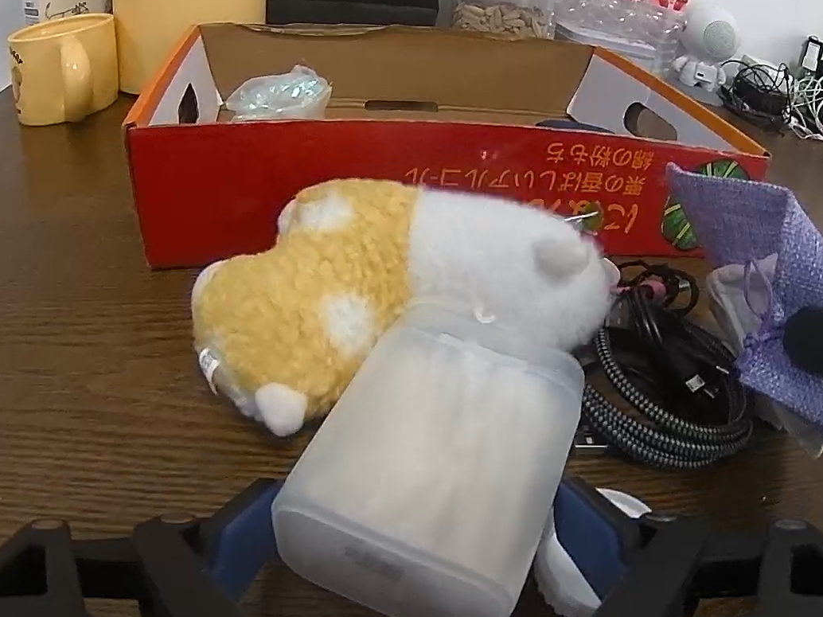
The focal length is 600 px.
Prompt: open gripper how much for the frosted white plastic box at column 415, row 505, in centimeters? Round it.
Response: About 6 centimeters

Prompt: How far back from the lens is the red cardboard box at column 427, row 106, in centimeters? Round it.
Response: About 45 centimeters

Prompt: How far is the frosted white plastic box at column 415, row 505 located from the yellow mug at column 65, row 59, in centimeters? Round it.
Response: About 41 centimeters

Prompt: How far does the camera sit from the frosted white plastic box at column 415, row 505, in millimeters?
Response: About 122 millimeters

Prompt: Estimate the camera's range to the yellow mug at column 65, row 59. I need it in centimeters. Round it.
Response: About 34 centimeters

